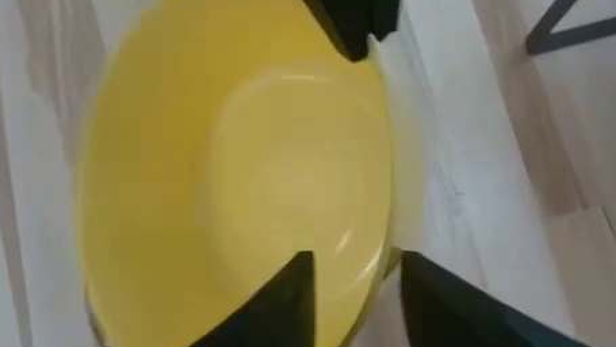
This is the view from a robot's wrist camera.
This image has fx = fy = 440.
What's the range from the camera to the spot at pixel x=409, y=33?

30.6 centimeters

Need depth of the spot at pixel x=469, y=2 from the camera.

30.4 centimeters

Which would the camera see as farther away: the spot at pixel x=130, y=79 or the spot at pixel x=20, y=308?

The spot at pixel x=20, y=308

Checking: how far is the spot at pixel x=2, y=65 from my camera right now?

34.4 centimeters

